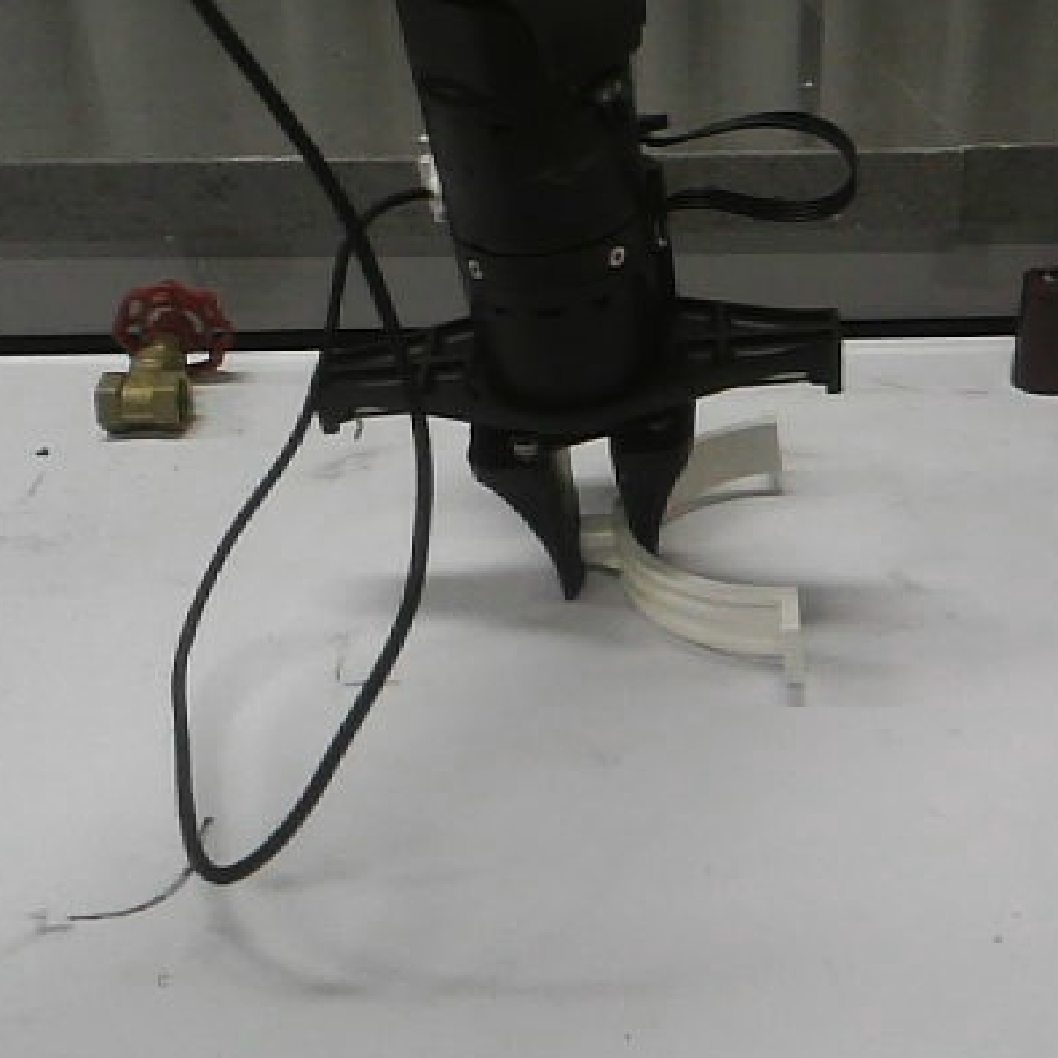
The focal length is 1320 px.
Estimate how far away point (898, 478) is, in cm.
52.4
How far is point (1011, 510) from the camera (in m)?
0.499
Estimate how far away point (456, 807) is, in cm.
35.2
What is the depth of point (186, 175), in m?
0.620
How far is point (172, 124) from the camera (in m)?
1.250
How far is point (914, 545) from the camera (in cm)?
47.5
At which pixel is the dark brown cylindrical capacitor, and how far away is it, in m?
(1056, 304), 0.574 m
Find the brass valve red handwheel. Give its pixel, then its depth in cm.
(178, 330), 59.9 cm
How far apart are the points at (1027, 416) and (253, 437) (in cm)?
33.6
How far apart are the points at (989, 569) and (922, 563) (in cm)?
2.3
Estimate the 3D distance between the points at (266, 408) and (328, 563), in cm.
15.1
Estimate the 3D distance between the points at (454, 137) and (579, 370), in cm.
7.6
